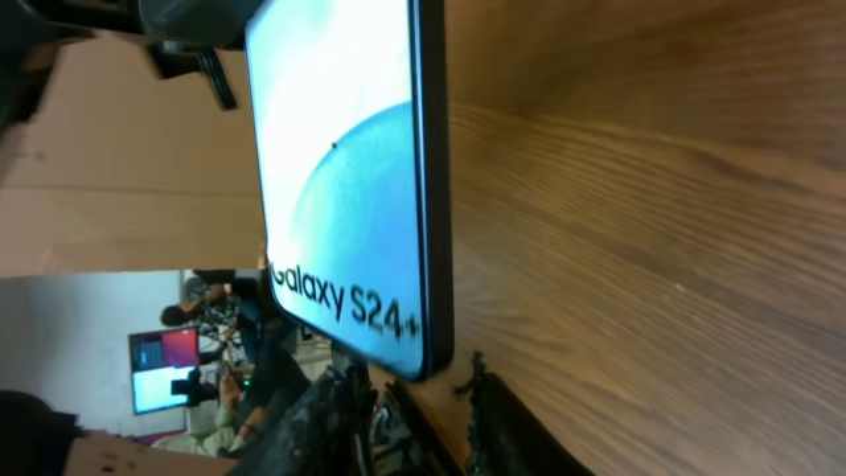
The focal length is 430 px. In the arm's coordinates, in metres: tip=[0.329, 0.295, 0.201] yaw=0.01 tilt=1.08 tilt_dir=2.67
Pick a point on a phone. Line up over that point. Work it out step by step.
Phone: at (345, 57)
Going straight down, the gripper lands at: (797, 309)
Error right in the picture ~ -0.003 m
Error up in the picture ~ 0.071 m
Picture right, in the arm's axes = (cos(yaw), sin(yaw)) = (cos(0.01), sin(0.01)) = (1.000, 0.010)
Picture up, in the arm's axes = (-sin(yaw), cos(yaw)) = (-0.010, 1.000)
Move = error right * picture right + error up * picture up = -0.003 * (1.000, 0.010) + 0.071 * (-0.010, 1.000) = (-0.004, 0.071) m
New position = tip + move = (0.329, 0.295) + (-0.004, 0.071) = (0.325, 0.366) m
Distance to move = sqrt((-0.004)**2 + 0.071**2) = 0.071 m
Lined up already (within 0.02 m)? 0.071 >= 0.02, so no
